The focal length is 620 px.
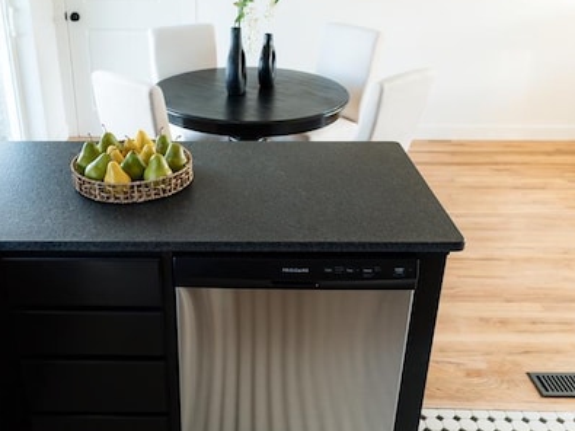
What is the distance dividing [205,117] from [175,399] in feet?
4.33

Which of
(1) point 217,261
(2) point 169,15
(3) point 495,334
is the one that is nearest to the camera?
(1) point 217,261

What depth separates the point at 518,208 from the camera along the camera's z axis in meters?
3.78

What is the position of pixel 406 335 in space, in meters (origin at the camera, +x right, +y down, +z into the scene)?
(0.30, 0.30, 1.62)

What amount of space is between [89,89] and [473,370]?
332 centimetres

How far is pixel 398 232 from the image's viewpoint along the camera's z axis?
1.54 meters

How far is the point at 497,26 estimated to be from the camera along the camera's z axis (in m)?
4.51

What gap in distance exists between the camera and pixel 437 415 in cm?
226

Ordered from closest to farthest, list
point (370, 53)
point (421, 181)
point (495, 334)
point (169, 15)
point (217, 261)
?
point (217, 261) → point (421, 181) → point (495, 334) → point (370, 53) → point (169, 15)

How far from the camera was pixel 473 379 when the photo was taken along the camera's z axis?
8.00 feet

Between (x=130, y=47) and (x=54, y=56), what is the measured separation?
0.54 meters

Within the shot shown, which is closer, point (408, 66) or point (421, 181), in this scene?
point (421, 181)

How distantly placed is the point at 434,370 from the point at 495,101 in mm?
2856

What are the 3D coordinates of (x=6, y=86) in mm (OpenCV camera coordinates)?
(-1753, -805, 3687)

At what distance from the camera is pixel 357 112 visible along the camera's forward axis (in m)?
3.59

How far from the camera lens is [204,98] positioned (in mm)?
2927

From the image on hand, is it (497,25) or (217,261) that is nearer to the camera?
(217,261)

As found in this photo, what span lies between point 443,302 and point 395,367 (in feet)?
4.26

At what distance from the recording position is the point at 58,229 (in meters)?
1.47

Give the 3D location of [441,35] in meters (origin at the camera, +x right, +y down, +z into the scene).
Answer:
(1.09, -1.28, 4.52)

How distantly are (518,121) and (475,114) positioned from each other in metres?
0.33

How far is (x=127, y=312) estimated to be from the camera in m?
1.56

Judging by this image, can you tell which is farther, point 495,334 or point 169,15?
point 169,15
